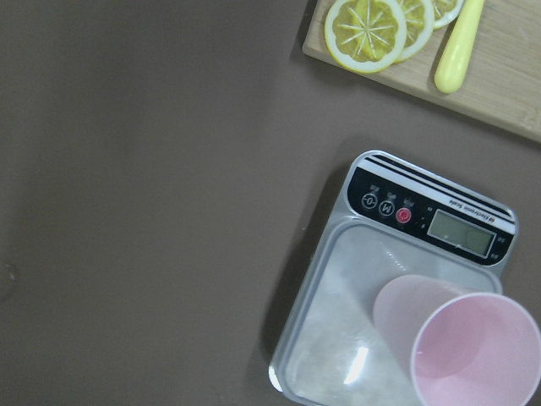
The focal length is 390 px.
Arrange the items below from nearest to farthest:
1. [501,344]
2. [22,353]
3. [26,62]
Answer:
[501,344]
[26,62]
[22,353]

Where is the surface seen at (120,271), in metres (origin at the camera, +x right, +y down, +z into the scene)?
(-0.116, 0.051, 0.304)

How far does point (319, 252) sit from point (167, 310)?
0.424 ft

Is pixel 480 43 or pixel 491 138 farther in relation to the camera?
pixel 491 138

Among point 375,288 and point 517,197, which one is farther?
point 517,197

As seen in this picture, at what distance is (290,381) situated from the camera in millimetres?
287

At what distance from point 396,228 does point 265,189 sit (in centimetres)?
10.4

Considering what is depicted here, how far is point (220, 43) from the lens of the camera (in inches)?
11.60

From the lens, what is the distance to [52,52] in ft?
0.930

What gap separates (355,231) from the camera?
282 mm

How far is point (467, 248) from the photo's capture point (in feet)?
1.016

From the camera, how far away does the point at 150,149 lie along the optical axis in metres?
0.297

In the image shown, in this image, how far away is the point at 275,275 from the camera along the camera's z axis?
12.44 inches

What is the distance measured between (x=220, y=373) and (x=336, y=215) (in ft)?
0.524

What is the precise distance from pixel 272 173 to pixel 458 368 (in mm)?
197

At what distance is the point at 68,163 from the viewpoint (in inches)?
11.50

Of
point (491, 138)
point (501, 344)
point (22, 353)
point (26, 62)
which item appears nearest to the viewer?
point (501, 344)

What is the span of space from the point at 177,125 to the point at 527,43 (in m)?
0.278

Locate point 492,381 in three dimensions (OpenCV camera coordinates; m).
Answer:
(0.145, 0.116, 0.256)

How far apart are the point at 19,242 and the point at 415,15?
1.106 feet

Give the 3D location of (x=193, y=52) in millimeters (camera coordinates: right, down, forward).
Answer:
(-57, -114, 293)

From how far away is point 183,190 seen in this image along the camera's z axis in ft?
0.993

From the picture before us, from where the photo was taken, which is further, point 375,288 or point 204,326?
point 204,326
